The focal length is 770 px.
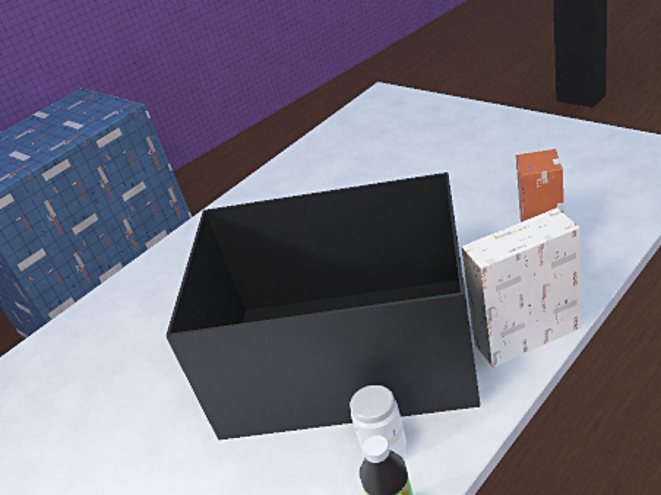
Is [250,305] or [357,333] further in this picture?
[250,305]

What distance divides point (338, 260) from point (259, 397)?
31.4 centimetres

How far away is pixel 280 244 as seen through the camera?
131.4cm

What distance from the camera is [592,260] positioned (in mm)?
1308

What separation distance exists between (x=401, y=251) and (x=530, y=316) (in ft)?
0.887

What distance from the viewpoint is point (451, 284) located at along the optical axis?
133.8 cm

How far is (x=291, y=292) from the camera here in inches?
54.19

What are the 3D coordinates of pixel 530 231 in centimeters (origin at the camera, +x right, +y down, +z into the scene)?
(28.4, -2.4, 108.8)

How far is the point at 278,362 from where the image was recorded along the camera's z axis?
106.7 centimetres

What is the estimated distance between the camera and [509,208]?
1.485 m

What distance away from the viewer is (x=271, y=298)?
1.387 metres

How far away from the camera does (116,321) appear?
146.8 centimetres

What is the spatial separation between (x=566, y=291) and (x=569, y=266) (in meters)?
0.046

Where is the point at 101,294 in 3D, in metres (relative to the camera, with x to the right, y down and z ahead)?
(-0.443, 0.093, 1.551)

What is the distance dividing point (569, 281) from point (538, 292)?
0.052m

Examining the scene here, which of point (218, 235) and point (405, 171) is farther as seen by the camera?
point (405, 171)

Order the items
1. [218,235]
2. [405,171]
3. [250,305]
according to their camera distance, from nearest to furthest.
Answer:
1. [218,235]
2. [250,305]
3. [405,171]

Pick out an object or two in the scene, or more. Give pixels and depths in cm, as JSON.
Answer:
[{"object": "bottle", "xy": [388, 489], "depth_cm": 89.9}, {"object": "box", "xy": [524, 285], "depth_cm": 109.3}, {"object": "jar", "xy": [378, 416], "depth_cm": 99.9}]
